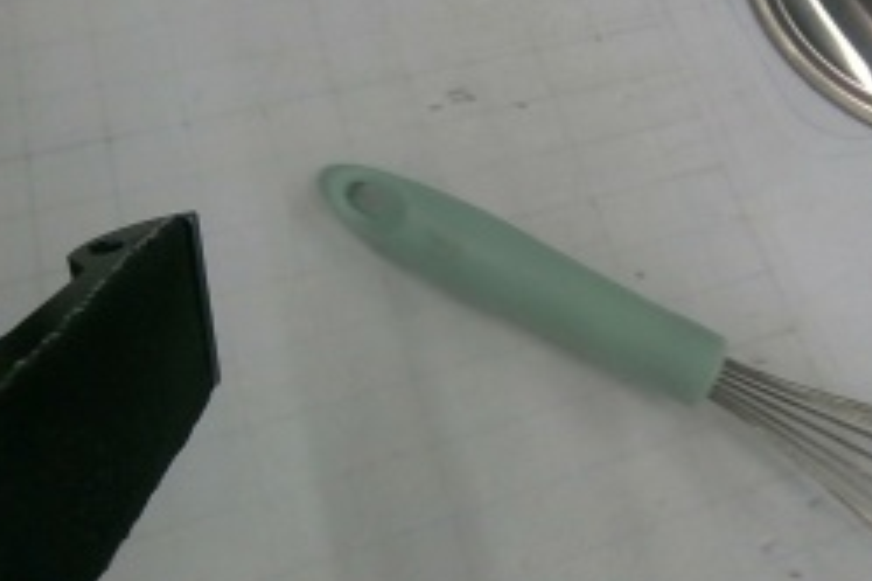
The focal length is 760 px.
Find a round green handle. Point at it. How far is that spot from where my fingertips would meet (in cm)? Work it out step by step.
Where the fingertips would meet: at (549, 253), depth ≈ 11.2 cm
Round green handle: at (436, 236), depth ≈ 21.8 cm
Ahead = object depth - fingertip depth = 21.8 - 11.2 = 10.6 cm
Right of the fingertips ≈ -2.4 cm
Down from the fingertips ≈ 0.1 cm
Distance = √(ahead² + right² + down²) = √(10.6² + (-2.4)² + 0.1²) = 10.9 cm
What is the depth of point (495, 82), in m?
0.261
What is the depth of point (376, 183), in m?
0.227
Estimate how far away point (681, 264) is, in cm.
24.4
